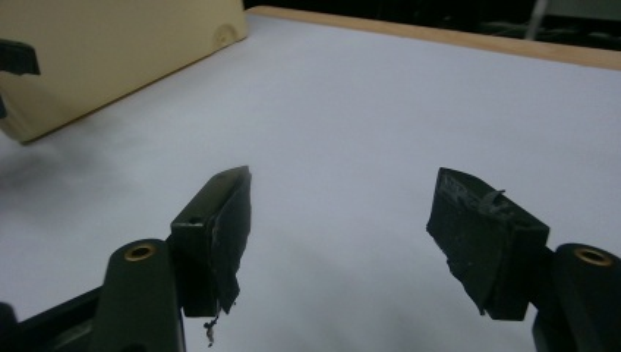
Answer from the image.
Which object has the greater depth, point 356,298 or point 204,214? Reply in plain English.
In terms of distance to the camera, between point 356,298 and point 204,214 the larger belongs to point 356,298.
Range to point 494,96? Give it in millimeters. Reply in plain English.
Point 494,96 lies at roughly 305 mm from the camera.
If you stretched a string from point 552,275 straight to point 356,298, how long would it be? Give it in millimeters. Reply in plain English.
From point 552,275 to point 356,298 it is 128 mm.
